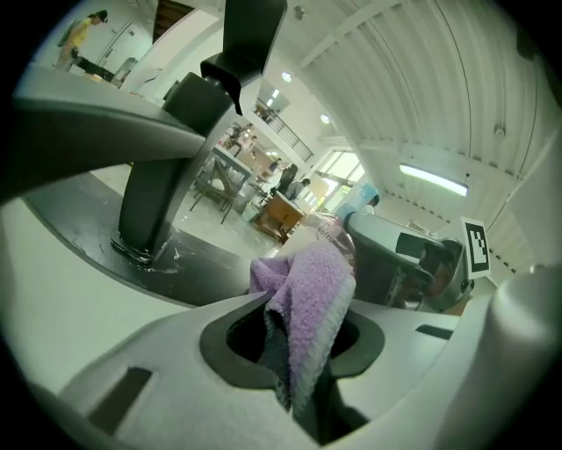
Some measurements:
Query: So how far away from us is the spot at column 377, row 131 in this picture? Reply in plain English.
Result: 1.94 m from the camera.
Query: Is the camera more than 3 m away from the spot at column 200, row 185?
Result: No.
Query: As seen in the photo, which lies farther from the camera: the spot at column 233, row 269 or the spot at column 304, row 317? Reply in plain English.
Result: The spot at column 233, row 269 is more distant.
